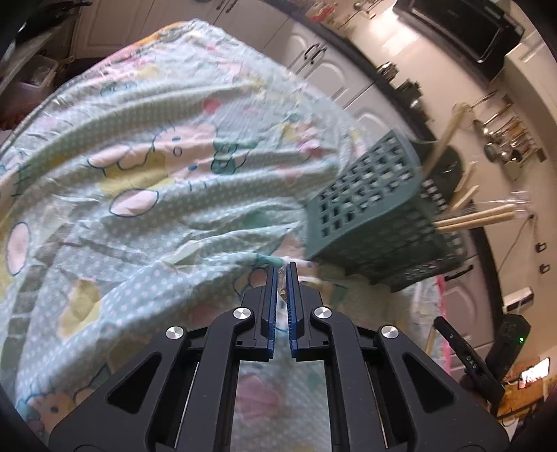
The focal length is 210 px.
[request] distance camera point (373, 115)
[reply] 28.9 inches.
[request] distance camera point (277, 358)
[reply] 5.0 inches.
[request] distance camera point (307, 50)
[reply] 34.1 inches.
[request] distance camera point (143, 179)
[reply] 5.0 inches.
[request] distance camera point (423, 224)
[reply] 5.5 inches.
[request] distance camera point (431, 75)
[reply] 33.1 inches.
